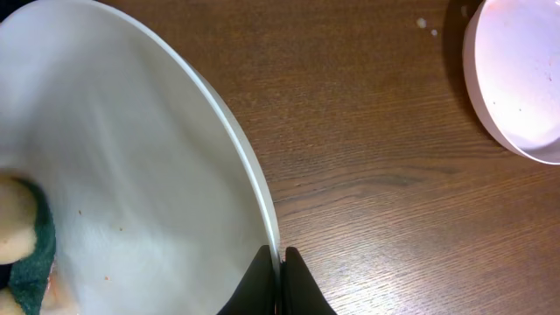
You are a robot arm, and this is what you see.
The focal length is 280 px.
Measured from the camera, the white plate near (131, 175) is 117 mm away.
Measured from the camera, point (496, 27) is 273 mm away.
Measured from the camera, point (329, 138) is 226 mm away.
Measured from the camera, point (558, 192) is 286 mm away.
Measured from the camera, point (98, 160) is 121 mm away.
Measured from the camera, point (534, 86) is 282 mm away.
